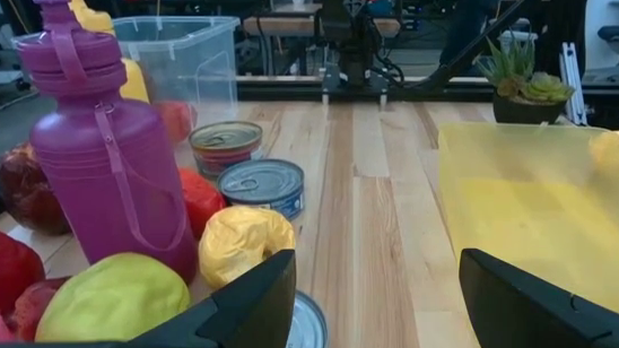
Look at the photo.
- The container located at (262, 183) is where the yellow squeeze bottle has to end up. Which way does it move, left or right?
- Right.
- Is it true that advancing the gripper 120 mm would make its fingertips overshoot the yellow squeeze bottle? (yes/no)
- No.
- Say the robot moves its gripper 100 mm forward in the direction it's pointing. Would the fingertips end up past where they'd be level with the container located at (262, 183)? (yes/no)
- No.
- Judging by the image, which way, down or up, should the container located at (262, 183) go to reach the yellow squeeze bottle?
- Up.
